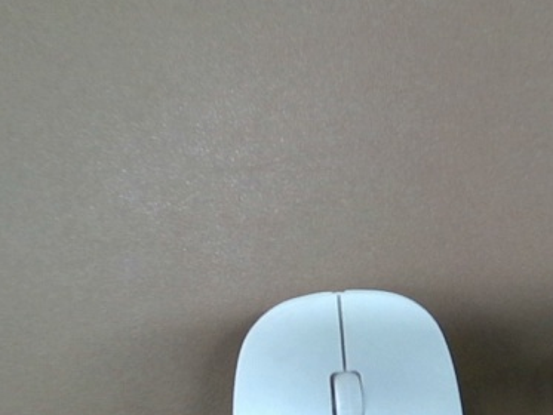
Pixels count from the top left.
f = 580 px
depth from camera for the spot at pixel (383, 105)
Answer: ~16.2 centimetres
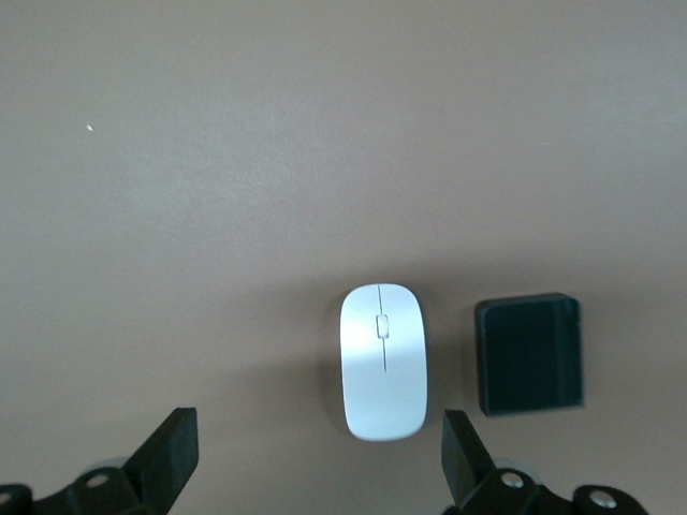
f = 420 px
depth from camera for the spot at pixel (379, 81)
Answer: ~28.4 centimetres
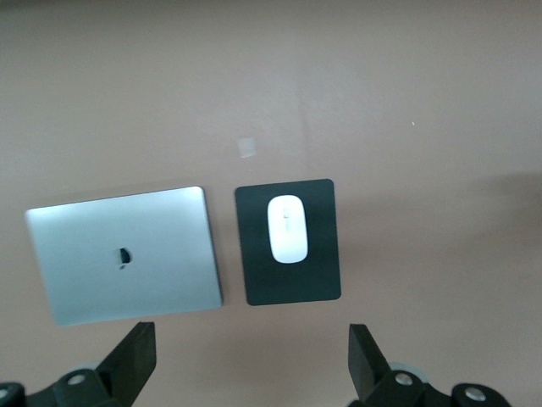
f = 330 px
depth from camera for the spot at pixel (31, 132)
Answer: ~53.5 centimetres
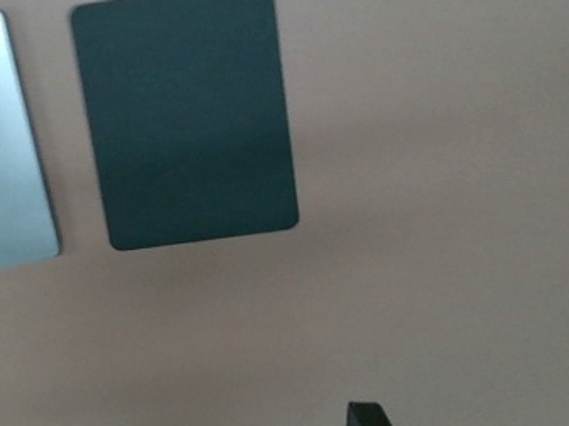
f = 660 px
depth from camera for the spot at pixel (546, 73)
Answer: ~55.2 centimetres
